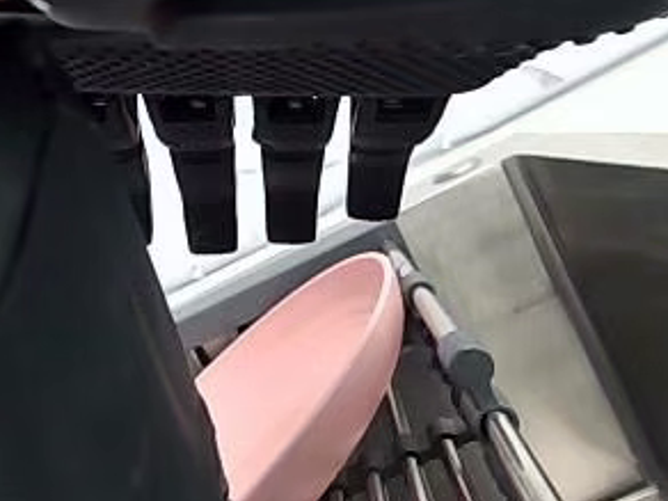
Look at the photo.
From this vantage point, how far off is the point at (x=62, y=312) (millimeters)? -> 60 millimeters
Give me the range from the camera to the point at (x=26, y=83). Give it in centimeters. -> 5.7 centimeters
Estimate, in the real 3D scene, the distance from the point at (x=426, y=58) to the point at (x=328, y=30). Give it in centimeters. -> 2.2 centimeters
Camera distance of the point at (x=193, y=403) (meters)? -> 0.086 meters
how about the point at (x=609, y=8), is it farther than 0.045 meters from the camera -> yes
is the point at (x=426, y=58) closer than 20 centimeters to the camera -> yes
